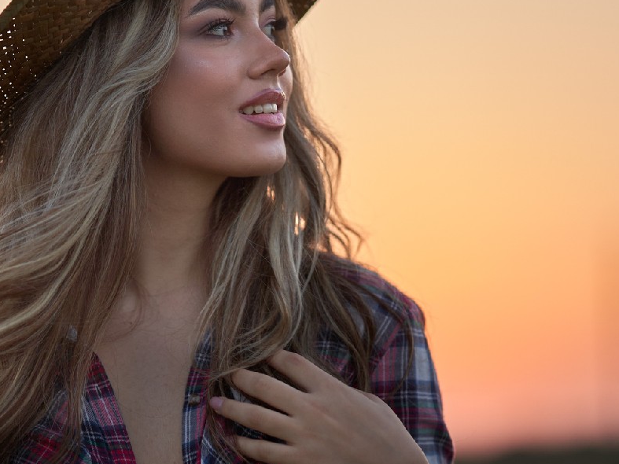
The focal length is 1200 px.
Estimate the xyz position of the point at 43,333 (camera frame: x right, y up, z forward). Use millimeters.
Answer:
(-635, -241, 2816)

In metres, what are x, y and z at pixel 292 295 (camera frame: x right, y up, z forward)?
(-0.04, -0.16, 2.99)

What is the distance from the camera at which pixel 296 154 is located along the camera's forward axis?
3.33 meters

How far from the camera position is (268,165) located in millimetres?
2912

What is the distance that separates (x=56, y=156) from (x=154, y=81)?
0.34m

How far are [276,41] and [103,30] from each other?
511 mm

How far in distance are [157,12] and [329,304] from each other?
852mm

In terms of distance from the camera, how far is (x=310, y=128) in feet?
11.2

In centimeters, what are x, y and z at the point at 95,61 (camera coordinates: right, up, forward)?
(-54, 43, 302)

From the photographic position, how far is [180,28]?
2.95 m

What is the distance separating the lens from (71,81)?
3037mm

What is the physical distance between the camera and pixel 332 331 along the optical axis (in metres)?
3.01

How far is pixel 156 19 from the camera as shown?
9.71 ft

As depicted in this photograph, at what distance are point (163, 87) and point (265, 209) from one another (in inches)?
17.8

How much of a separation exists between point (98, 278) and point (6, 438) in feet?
1.48

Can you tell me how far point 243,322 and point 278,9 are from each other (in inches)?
33.4

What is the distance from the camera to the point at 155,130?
2.98m

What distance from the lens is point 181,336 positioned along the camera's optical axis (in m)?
3.01
